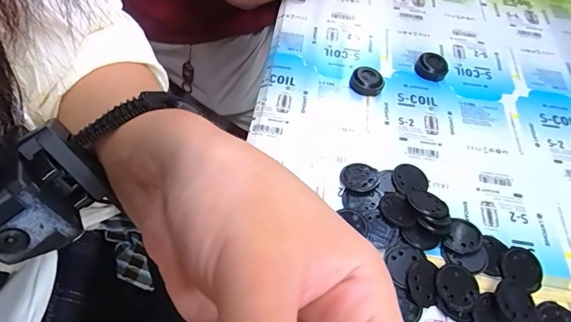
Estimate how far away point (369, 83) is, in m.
0.349
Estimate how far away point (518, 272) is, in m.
0.267
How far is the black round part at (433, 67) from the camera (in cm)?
37.4
